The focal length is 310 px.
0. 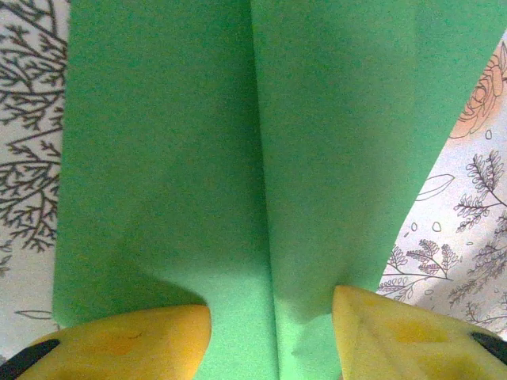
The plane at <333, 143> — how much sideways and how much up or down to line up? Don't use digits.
Right: two centimetres / up: five centimetres.
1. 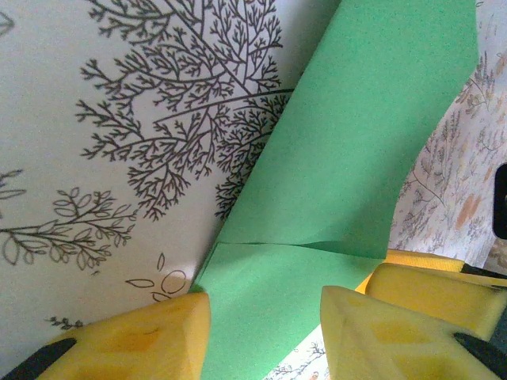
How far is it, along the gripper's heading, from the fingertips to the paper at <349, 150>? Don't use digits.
Three centimetres.
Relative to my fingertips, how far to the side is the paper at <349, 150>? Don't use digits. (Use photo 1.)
Right: three centimetres.
